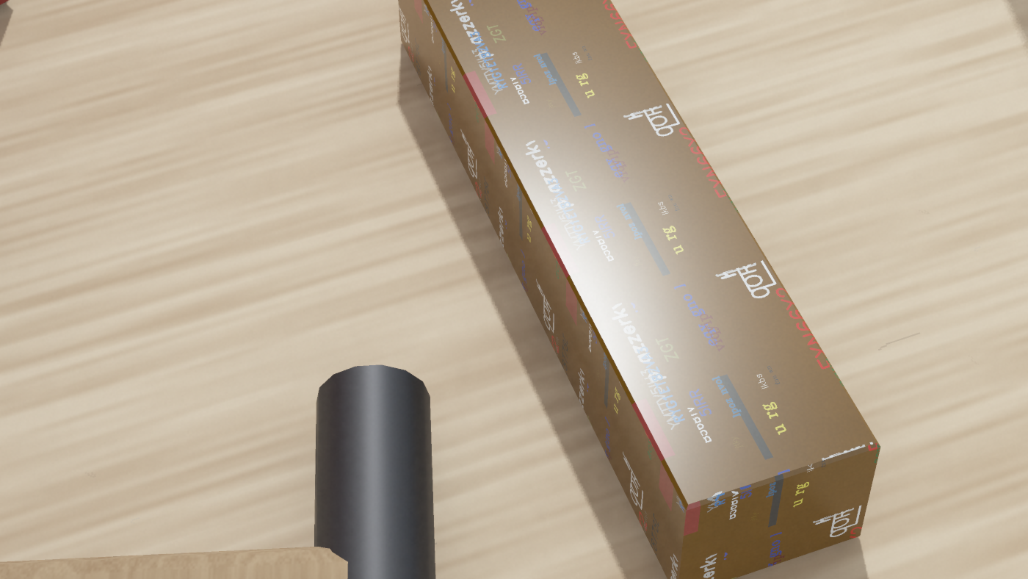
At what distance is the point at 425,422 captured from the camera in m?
0.460

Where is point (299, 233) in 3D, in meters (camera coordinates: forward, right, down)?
(0.522, -0.056, -0.015)

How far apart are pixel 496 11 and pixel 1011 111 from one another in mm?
147

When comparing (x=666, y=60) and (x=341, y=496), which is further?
(x=666, y=60)

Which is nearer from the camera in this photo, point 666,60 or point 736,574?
point 736,574

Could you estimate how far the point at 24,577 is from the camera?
426mm

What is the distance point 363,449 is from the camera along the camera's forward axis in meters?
0.445

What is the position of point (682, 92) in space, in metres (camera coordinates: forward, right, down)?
(0.554, 0.047, -0.055)

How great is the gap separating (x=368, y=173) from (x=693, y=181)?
99 millimetres

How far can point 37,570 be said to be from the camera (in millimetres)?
428

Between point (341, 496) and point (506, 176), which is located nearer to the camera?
point (341, 496)

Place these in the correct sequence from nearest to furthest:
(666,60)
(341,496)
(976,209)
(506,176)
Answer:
(341,496)
(506,176)
(976,209)
(666,60)

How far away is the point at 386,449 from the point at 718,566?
7.9 cm

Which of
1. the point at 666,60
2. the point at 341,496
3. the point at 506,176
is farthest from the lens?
the point at 666,60

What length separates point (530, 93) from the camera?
50.1 centimetres

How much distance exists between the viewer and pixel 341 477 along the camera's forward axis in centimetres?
44.2

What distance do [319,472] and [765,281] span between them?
0.112 meters

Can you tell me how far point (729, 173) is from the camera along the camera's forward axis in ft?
1.752

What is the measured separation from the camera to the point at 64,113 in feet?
1.806

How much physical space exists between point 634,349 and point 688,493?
1.58 inches

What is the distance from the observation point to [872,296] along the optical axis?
50.6 centimetres

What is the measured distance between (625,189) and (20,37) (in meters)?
0.197

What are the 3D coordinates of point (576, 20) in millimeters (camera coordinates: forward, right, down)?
(518, 16, -70)
